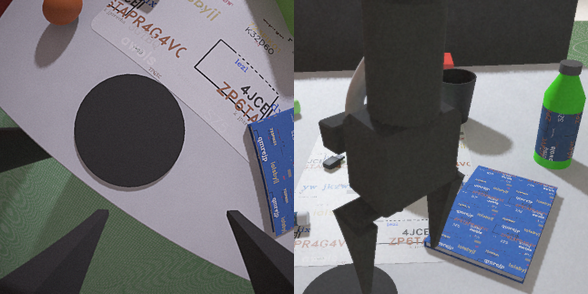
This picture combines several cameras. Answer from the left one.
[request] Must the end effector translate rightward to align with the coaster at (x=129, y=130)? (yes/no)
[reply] No.
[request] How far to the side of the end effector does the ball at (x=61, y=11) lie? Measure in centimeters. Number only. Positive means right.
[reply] -9.2
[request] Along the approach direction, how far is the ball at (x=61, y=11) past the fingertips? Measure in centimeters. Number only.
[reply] 4.4
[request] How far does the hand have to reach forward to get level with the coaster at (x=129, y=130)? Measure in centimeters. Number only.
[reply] 6.4
